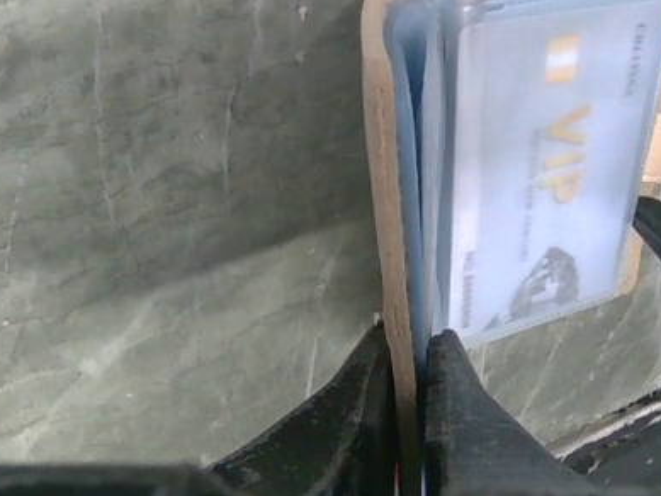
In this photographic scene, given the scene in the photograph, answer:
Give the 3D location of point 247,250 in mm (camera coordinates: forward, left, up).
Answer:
(168, 18, -1)

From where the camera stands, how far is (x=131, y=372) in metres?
0.17

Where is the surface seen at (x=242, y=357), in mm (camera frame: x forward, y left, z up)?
(182, 20, -26)

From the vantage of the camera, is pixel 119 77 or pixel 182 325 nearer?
pixel 119 77

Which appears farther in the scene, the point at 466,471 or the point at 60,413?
the point at 60,413

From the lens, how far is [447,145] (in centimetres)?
16.9

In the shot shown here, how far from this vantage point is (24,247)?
0.15m

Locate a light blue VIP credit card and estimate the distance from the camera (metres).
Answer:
(546, 160), 0.178 metres

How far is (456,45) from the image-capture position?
15.5 cm

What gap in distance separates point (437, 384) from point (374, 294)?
84 millimetres

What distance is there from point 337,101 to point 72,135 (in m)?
0.05

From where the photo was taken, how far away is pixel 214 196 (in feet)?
0.52

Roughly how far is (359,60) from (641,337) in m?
0.16

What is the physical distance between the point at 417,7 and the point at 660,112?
3.48 inches

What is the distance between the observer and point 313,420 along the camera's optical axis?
3.74 inches

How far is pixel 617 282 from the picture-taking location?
0.21 metres

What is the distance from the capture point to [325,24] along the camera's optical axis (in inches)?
5.91
